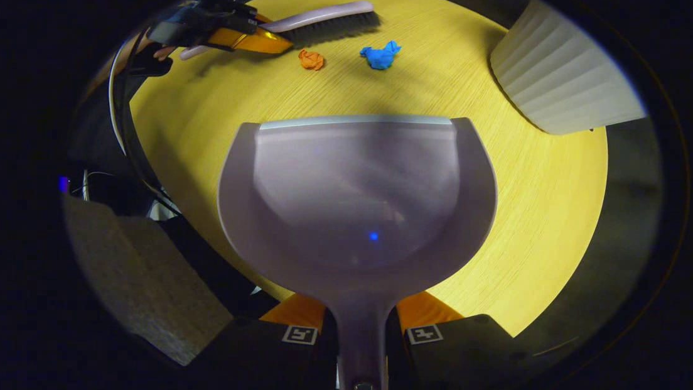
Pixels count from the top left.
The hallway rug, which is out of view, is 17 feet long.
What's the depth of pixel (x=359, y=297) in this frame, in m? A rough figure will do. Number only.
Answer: 0.10
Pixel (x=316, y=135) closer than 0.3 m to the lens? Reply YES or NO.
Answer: YES
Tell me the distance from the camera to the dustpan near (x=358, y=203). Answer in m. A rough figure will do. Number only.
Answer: 0.17
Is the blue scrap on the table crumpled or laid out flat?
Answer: The blue scrap is crumpled.
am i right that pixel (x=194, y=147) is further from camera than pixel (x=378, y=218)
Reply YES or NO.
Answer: YES
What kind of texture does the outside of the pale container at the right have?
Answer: It has a ribbed surface with ridges running along its side.
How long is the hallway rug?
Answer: 17 feet
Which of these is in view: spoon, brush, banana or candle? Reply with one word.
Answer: Brush
